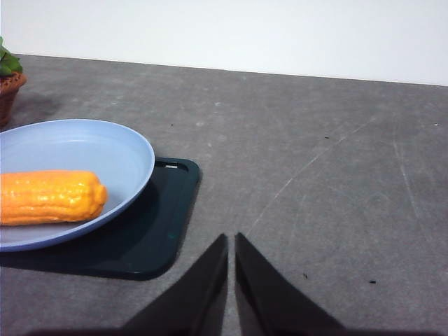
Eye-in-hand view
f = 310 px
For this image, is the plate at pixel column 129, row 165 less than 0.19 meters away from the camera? No
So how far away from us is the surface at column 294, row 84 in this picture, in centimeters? About 63.5 centimeters
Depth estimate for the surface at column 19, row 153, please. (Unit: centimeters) About 35.5 centimeters
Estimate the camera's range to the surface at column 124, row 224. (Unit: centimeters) About 28.5 centimeters
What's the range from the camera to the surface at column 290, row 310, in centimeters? About 7.1 centimeters
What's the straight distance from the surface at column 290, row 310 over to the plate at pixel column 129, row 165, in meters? About 0.305 meters
